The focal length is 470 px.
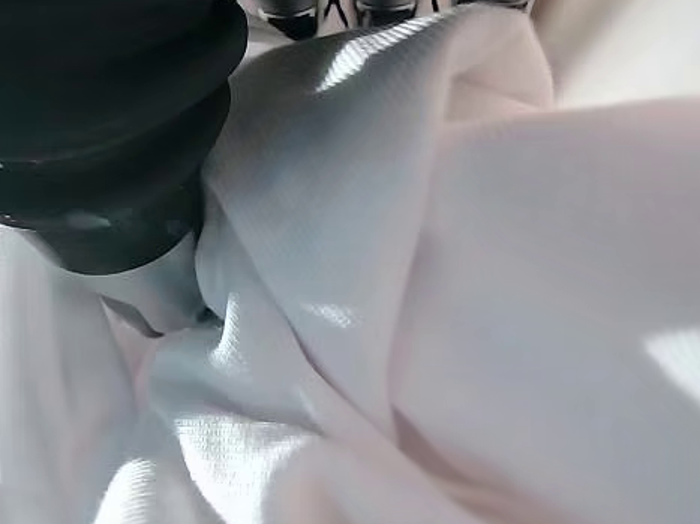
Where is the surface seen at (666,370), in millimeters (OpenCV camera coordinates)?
(48, 16, 78)

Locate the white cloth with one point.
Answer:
[444, 324]

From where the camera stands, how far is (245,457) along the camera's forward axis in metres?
0.068

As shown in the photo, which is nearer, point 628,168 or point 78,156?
point 78,156

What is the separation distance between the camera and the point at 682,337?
0.077 m

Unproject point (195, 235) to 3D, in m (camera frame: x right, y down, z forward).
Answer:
(-0.024, -0.004, 0.072)

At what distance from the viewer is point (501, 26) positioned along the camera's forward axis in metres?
0.082

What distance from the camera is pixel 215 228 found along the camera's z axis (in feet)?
0.237

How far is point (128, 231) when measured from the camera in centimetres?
6.1

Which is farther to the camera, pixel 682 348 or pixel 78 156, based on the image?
pixel 682 348

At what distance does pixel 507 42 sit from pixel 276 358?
0.219 feet

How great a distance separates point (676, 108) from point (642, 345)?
3.7 centimetres

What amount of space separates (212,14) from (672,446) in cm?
8.7

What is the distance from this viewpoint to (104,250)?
6.2cm

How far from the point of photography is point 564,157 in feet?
0.256

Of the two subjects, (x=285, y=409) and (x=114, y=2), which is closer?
(x=114, y=2)

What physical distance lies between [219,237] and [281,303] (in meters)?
0.014

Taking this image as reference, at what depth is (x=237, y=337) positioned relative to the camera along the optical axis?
0.231ft
